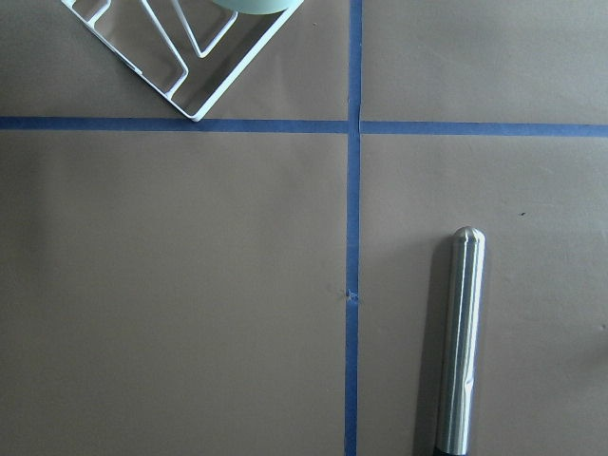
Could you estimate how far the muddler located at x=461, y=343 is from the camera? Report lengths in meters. Approx. 0.34 meters.
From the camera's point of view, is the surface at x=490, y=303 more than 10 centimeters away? Yep.
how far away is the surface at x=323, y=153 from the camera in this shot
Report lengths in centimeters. Approx. 34 centimeters.
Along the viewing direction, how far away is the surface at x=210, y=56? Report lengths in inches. Approx. 13 inches.
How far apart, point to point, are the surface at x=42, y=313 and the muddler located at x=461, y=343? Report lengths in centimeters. Approx. 32 centimeters.
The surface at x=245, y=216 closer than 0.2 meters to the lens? Nope.
